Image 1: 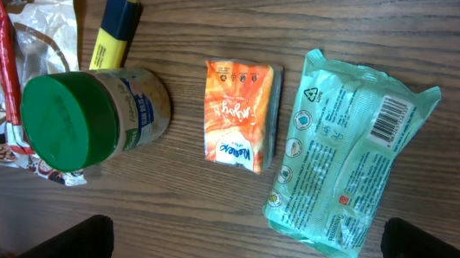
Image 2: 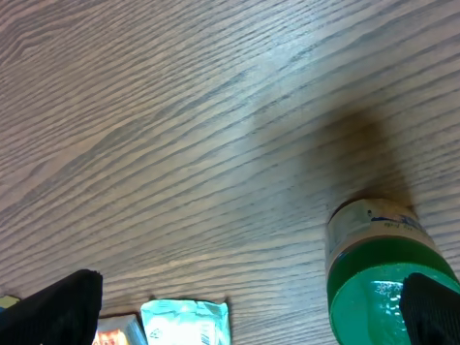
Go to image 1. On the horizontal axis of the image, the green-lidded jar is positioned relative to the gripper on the left.
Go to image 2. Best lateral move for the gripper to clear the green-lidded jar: left.
